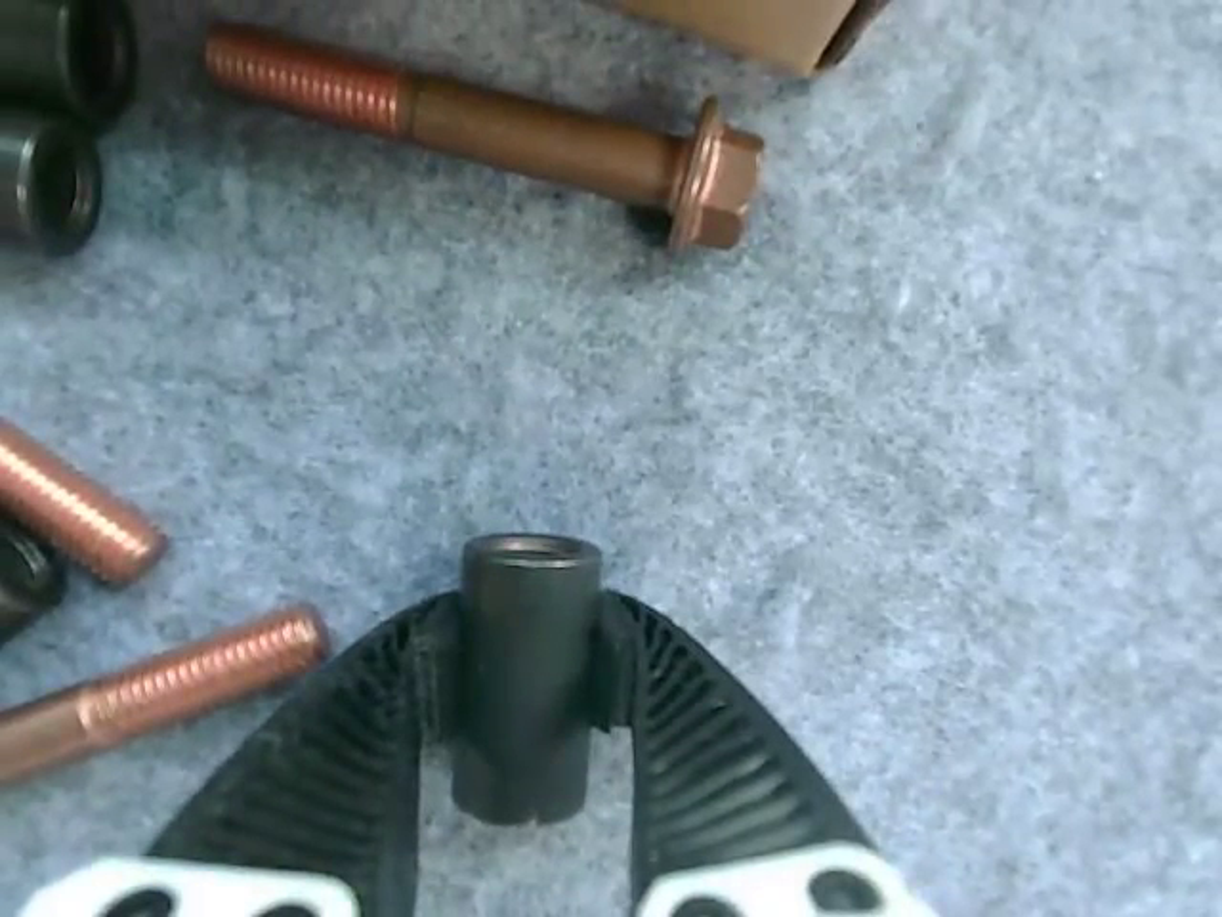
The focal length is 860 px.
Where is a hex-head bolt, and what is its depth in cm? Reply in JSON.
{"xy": [65, 507], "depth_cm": 12.9}
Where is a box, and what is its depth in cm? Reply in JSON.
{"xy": [804, 37], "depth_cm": 13.4}
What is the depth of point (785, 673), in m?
0.14
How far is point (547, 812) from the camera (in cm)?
12.0
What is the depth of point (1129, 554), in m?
0.15
